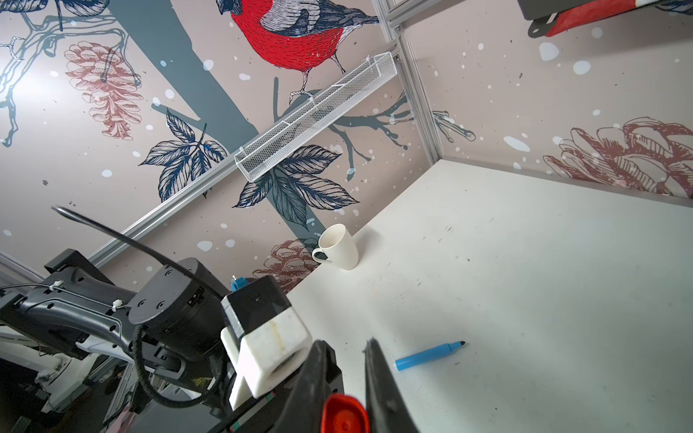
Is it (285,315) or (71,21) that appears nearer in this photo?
(285,315)

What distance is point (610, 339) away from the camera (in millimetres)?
319

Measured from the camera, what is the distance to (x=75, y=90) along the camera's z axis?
47.2 centimetres

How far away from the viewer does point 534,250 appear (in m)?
0.450

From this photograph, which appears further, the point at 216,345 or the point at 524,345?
the point at 524,345

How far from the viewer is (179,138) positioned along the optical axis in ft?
1.851

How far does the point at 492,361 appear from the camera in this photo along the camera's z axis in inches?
14.39

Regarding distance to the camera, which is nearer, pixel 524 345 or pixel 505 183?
pixel 524 345

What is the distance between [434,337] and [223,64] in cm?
69.4

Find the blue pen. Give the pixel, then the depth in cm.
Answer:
(429, 354), 40.4 cm

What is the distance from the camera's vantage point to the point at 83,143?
1.638 feet

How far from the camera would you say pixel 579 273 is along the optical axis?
388mm

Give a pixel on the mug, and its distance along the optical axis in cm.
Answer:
(337, 247), 60.2 cm

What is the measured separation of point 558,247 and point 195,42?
816mm

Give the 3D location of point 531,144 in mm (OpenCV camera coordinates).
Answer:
(443, -154, 574)

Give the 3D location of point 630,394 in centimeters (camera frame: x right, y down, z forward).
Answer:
(32.9, 19.4, 28.0)

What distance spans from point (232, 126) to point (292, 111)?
0.506 ft

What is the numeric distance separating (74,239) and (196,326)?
59.7 cm

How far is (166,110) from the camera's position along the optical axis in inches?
21.27
